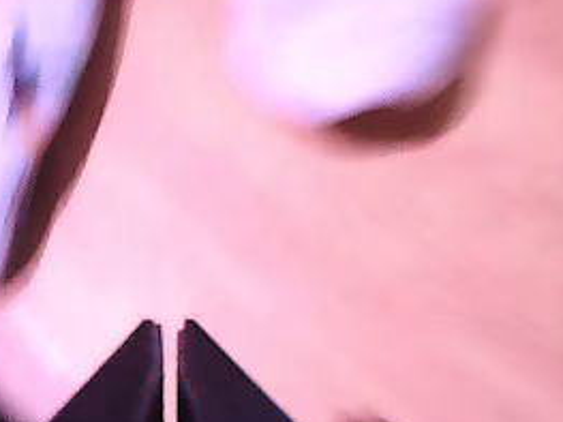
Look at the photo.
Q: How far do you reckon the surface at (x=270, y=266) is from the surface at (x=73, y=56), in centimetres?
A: ~7.0 centimetres.
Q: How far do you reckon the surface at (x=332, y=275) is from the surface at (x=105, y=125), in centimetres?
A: ~6.9 centimetres.
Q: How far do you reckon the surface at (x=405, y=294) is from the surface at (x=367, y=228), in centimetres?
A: ~1.8 centimetres.
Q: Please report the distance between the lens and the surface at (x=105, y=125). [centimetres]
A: ~24.6 centimetres.
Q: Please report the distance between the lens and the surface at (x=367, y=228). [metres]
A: ~0.234 metres.
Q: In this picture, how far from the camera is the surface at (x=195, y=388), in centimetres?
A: ~10.9 centimetres.
